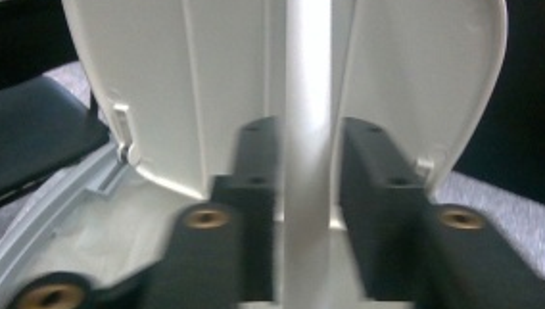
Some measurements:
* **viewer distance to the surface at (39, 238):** 0.181 m
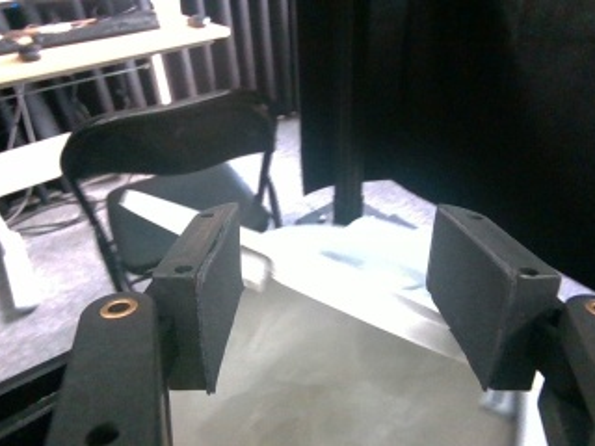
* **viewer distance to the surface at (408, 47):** 1.176 m
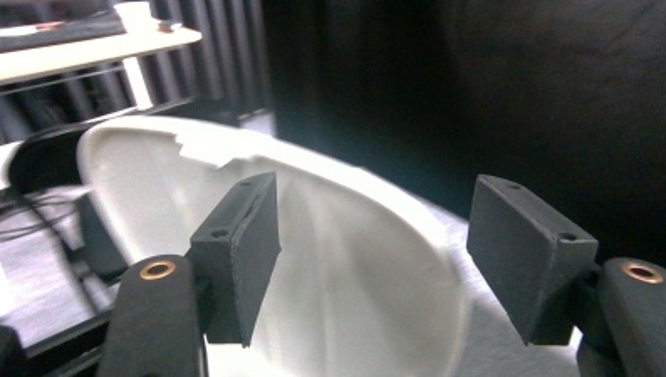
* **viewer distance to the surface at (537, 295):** 0.076 m
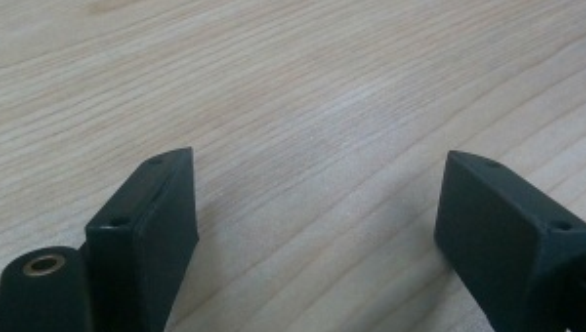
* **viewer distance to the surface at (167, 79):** 0.128 m
